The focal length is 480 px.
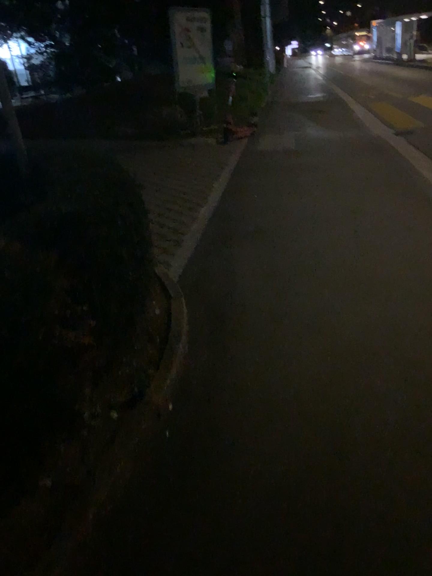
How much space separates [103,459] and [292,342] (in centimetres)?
124

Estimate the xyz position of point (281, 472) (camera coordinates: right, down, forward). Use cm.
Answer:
(25, 72, 182)

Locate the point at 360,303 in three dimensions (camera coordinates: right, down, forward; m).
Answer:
(0.91, 0.14, 3.00)

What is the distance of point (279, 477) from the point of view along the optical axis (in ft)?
5.90

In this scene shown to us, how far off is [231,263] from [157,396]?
1.75m

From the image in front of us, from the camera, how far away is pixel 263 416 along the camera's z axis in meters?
2.11

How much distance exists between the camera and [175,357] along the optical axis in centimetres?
251

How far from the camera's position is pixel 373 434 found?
1.96m

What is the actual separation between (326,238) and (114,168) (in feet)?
6.76

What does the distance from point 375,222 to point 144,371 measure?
113 inches

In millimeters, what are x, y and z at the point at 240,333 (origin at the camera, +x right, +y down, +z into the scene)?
(149, 296, 2766)

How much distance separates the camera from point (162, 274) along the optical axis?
355 cm

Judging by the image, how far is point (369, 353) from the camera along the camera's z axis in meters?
2.50

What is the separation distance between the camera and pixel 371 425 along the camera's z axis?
2012 mm

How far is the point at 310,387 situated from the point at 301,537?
0.80 meters

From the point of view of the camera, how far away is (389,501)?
1665 millimetres

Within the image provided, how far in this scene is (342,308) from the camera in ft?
9.73
